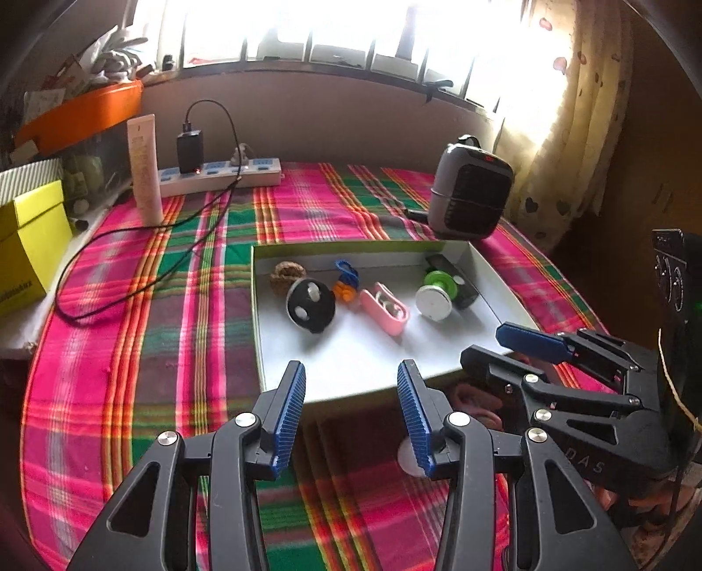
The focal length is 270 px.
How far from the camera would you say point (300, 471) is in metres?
0.138

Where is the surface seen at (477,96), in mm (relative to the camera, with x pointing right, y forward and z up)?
(359, 547, 573)

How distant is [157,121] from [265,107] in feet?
0.795

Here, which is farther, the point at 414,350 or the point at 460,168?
the point at 460,168

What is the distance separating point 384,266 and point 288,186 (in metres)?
0.228

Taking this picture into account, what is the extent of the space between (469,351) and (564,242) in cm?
105.1

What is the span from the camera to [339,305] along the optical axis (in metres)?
0.235

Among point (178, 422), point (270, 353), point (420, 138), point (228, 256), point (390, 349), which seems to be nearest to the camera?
point (178, 422)

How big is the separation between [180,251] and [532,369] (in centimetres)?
32.6

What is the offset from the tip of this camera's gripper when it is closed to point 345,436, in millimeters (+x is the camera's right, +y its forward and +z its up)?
(-3, 28, -54)

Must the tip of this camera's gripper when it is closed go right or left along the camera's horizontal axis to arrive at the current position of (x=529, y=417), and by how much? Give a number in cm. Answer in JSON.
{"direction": "right", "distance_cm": 7.5}

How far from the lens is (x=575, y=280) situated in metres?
0.823

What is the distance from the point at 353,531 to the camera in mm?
115

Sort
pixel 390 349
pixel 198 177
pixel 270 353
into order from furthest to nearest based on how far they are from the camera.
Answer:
pixel 198 177 > pixel 390 349 > pixel 270 353

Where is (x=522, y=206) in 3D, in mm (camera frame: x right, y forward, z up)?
(537, 688, 288)

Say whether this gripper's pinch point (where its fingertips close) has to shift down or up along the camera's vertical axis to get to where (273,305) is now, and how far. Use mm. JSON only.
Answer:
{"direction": "up", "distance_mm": 29}

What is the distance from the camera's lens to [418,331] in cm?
23.1

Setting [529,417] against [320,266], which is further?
[320,266]

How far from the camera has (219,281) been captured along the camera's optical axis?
0.230 m

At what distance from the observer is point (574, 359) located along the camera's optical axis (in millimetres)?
128

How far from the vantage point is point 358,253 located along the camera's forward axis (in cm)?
26.1

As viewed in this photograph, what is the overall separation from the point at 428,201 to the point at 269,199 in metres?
0.279

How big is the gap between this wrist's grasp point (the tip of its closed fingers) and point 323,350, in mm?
73

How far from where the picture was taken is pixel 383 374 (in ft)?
0.639

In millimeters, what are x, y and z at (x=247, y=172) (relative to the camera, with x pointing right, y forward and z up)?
(-161, 365, 195)

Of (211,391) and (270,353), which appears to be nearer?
(211,391)

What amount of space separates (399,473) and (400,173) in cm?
56.4
